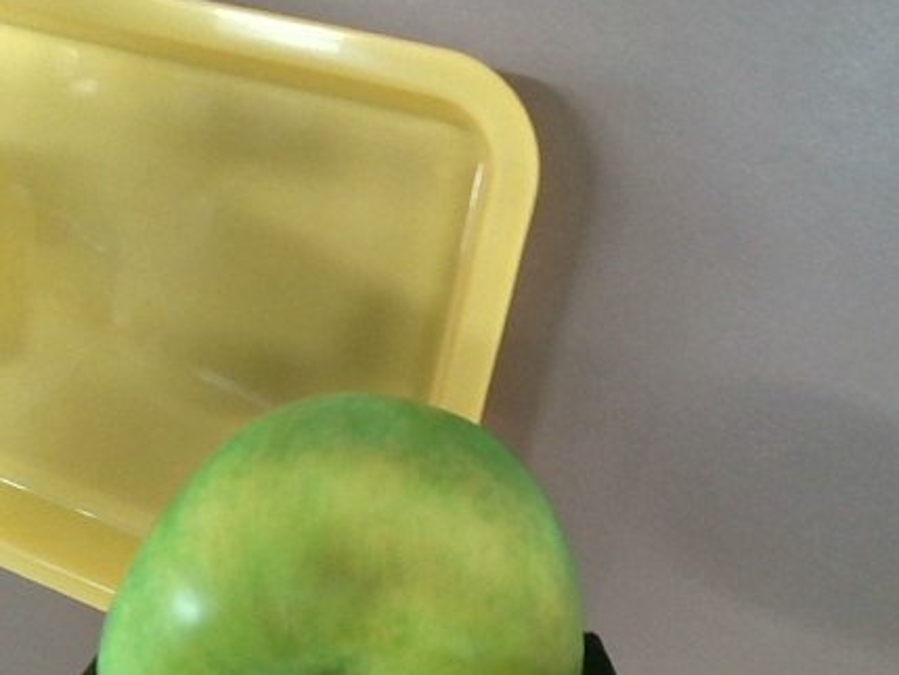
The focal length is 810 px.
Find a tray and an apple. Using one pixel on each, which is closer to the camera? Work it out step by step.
Tray: at (218, 212), depth ≈ 31.5 cm
Apple: at (344, 634), depth ≈ 11.2 cm
Depths: 11.2 < 31.5
Answer: apple
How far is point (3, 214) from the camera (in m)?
0.353
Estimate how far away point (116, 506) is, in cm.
38.2
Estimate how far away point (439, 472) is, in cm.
12.1
